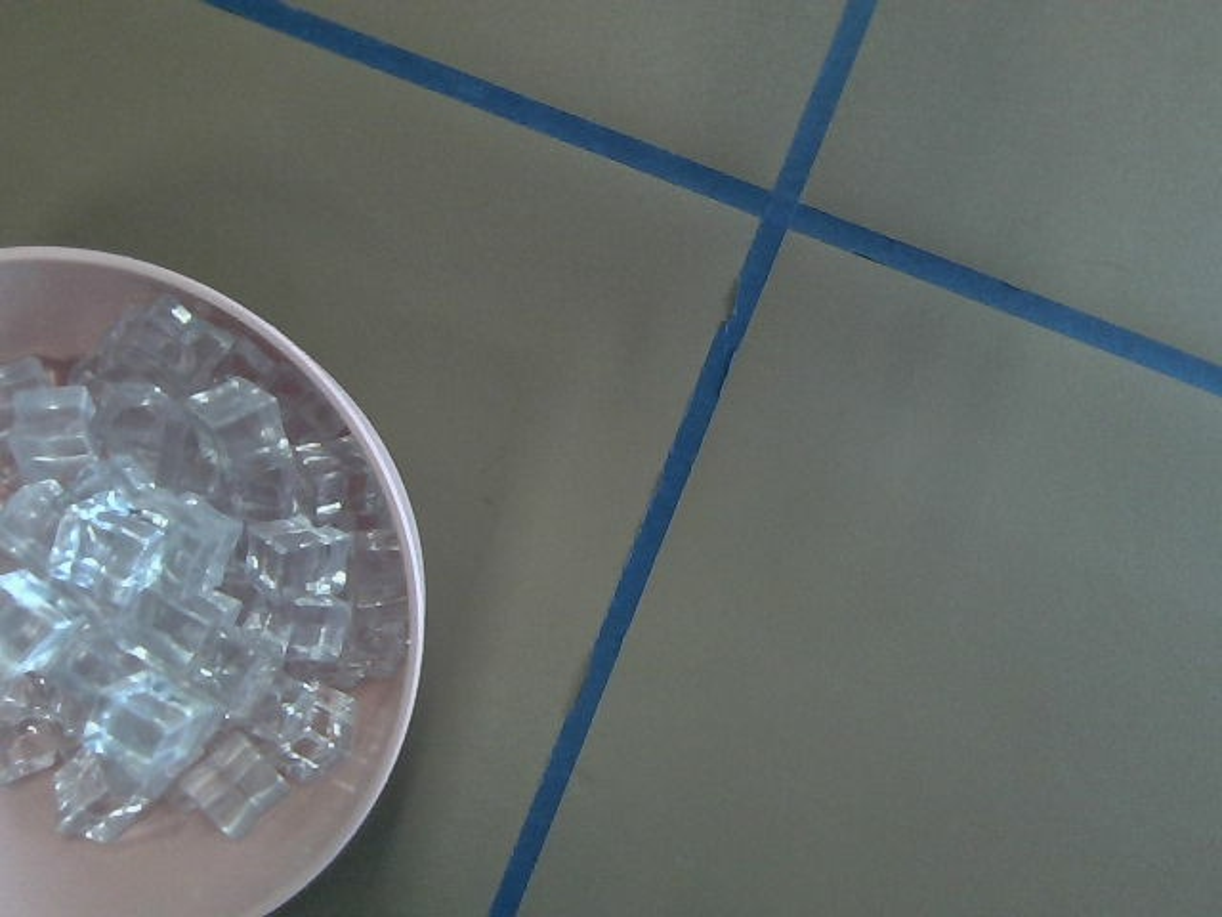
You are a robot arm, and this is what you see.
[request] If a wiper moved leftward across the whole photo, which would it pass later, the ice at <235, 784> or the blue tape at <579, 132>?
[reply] the ice
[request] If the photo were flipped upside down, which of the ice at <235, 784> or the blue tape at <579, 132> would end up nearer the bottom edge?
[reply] the blue tape
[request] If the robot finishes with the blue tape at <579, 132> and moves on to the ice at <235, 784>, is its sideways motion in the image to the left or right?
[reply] left
